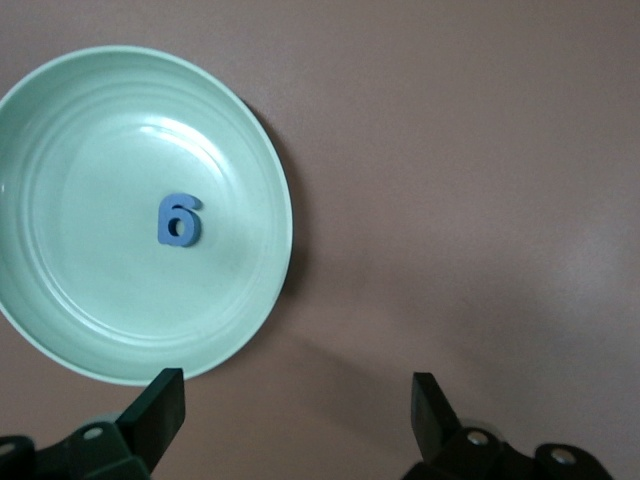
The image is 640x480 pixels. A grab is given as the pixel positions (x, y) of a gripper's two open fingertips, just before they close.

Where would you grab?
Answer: [[146, 219], [215, 220]]

